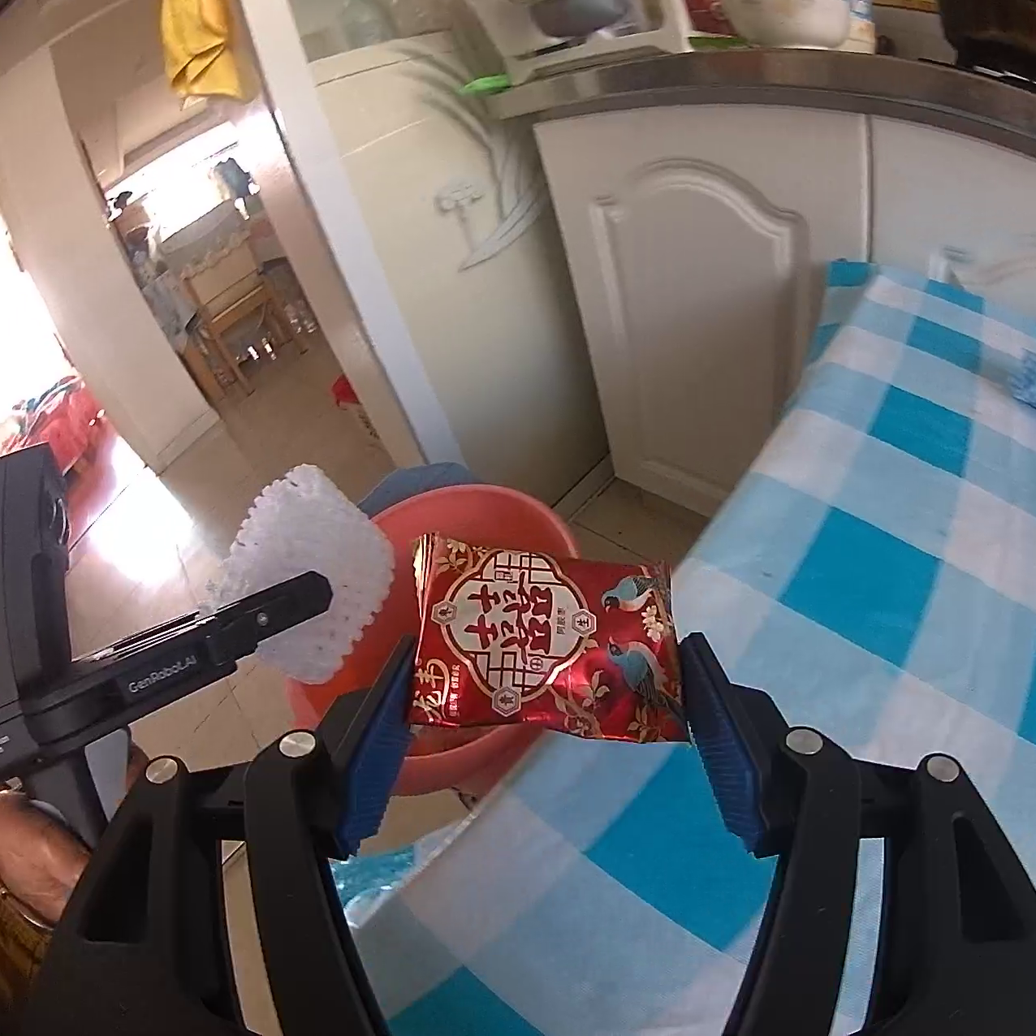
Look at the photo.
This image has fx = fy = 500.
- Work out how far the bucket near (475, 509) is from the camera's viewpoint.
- 39 centimeters
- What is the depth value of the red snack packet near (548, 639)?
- 11 centimeters
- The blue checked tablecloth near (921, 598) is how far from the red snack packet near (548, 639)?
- 15 centimeters
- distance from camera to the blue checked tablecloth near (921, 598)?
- 16 centimeters
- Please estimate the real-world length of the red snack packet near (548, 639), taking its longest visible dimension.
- 6 centimeters
